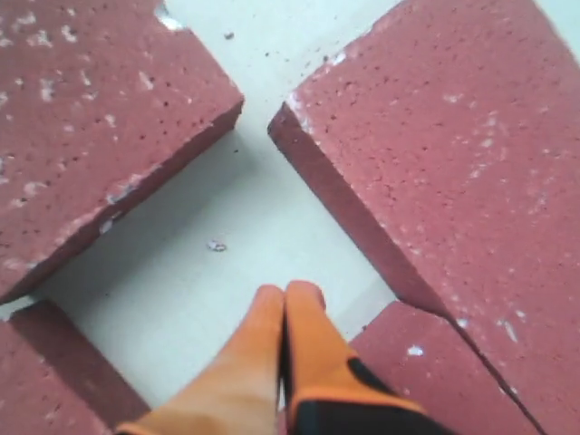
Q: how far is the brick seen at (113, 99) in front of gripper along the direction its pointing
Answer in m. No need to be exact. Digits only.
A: 0.06
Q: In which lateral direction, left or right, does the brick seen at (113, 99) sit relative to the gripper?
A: left
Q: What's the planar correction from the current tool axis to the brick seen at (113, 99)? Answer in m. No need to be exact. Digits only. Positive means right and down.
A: (-0.06, -0.05)
